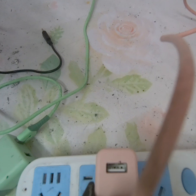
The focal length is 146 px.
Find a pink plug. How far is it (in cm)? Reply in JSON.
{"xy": [116, 171], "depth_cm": 8.7}
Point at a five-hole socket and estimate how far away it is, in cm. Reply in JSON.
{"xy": [50, 185], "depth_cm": 13.1}
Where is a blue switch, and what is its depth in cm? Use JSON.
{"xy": [189, 181], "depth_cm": 13.0}
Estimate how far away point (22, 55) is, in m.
0.216
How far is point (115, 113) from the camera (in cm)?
18.4
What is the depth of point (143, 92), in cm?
19.3
